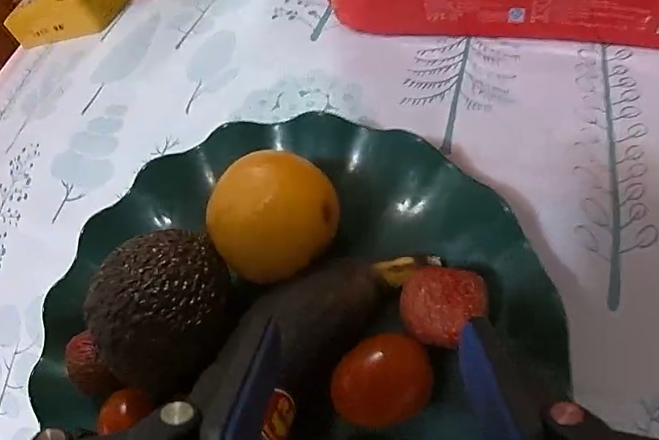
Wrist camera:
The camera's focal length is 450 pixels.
In terms of width, is the small rough red fruit located at x=439, y=299 larger than 1.8 cm? True or false?

true

Taking the small rough red fruit located at x=439, y=299 as the fixed target, in which direction, right or left, must the brown spiky fruit located at x=154, y=309 travel within the frame?

right

Would a person carrying the tomato located at x=382, y=382 over to the brown spiky fruit located at x=154, y=309 have to move it toward the right or the left side of the photo?

left

In the image, does the tomato located at x=382, y=382 appear up or down from the small rough red fruit located at x=439, y=299?

down

Compared to the brown spiky fruit located at x=154, y=309, which way vertically is the tomato located at x=382, y=382 in the image, down or up?

down

